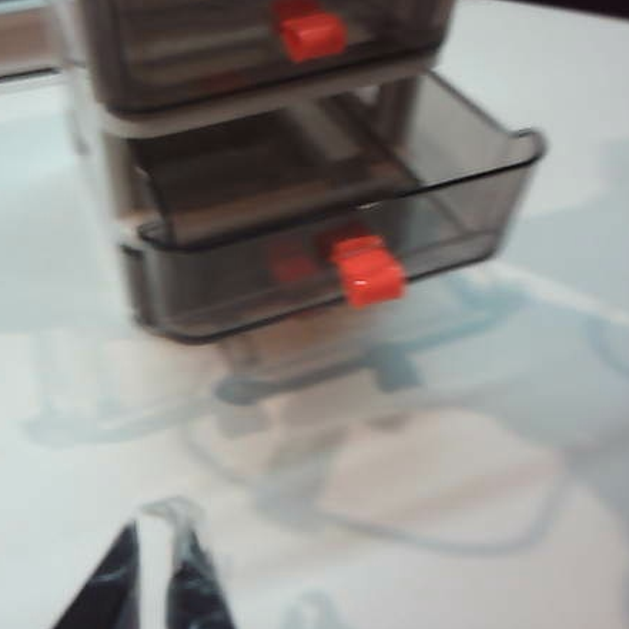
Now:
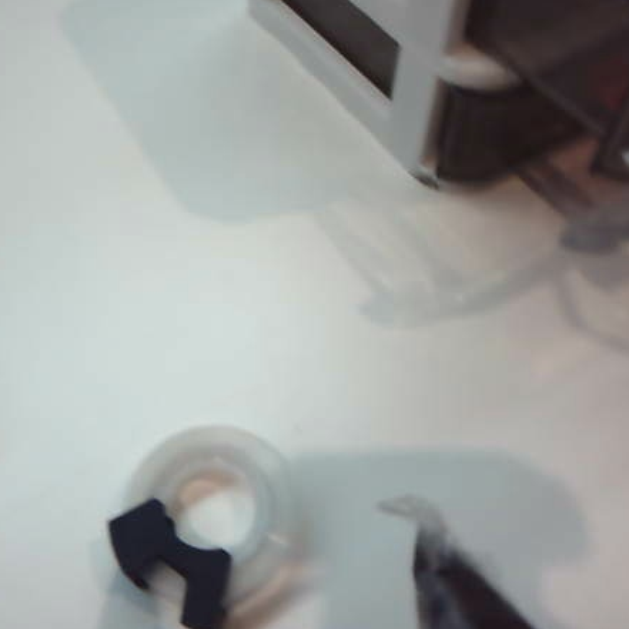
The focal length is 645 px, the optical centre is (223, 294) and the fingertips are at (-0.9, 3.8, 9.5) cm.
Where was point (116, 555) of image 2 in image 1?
out of view
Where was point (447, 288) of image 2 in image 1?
[104, 416]
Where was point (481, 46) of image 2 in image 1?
[142, 216]
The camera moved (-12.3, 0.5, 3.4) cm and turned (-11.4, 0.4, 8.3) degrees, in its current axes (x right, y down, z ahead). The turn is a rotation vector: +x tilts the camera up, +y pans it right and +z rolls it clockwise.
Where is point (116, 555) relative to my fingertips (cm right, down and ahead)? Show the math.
In image 1: out of view, so can't triangulate
Depth ≈ 17.3 cm
Right of the camera = (x − centre x) × depth ÷ focal length = (116 − 223) × 17.3 ÷ 645 = -2.9 cm
Down from the camera = (y − centre y) × depth ÷ focal length = (555 − 294) × 17.3 ÷ 645 = 7.0 cm
From the fingertips = (right, down, depth) − fingertips = (-2.9, 7.0, 17.3) − (-0.9, 3.8, 9.5) = (-2.0, 3.2, 7.8) cm
Between the fingers? no
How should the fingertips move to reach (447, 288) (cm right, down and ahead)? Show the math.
In image 1: (104, 416)
Lens distortion: small
Without the rotation = (104, 416) rotated by (11.4, -0.4, -8.3) degrees = (111, 303)
Disparity in x = 111 − 447 = -336 px
Pixels from centre = 111 − 223 = -112 px
Depth = (focal length × move right − pixels from centre × move ahead) ÷ disparity = (645 × (-12.3) − (-112) × 3.4) ÷ (-336) = (-7933.5 − (-380.8)) ÷ (-336) = -7552.7 ÷ (-336) = 22.5 cm
Right of the camera = (x − centre x) × depth ÷ focal length = (447 − 223) × 22.5 ÷ 645 = 7.8 cm
Down from the camera = (y − centre y) × depth ÷ focal length = (288 − 294) × 22.5 ÷ 645 = -0.2 cm
From the fingertips = (right, down, depth) − fingertips = (7.8, -0.2, 22.5) − (-0.9, 3.8, 9.5) = (8.7, -4.0, 13.0) cm
Between the fingers? no
